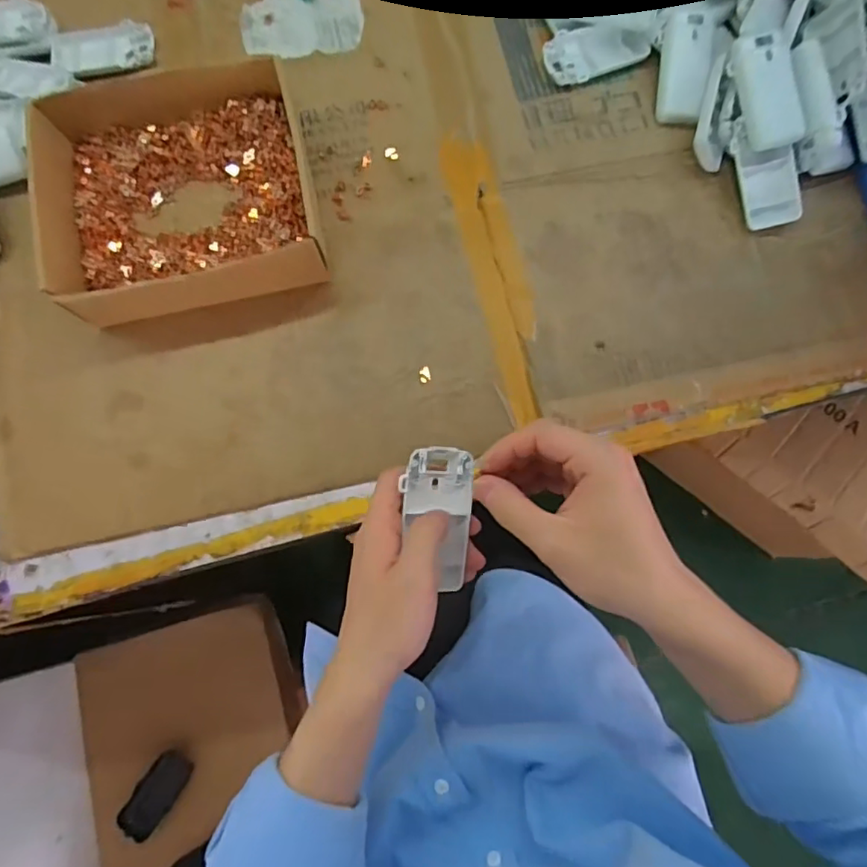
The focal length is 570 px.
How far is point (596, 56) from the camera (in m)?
0.524
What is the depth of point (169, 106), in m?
0.456
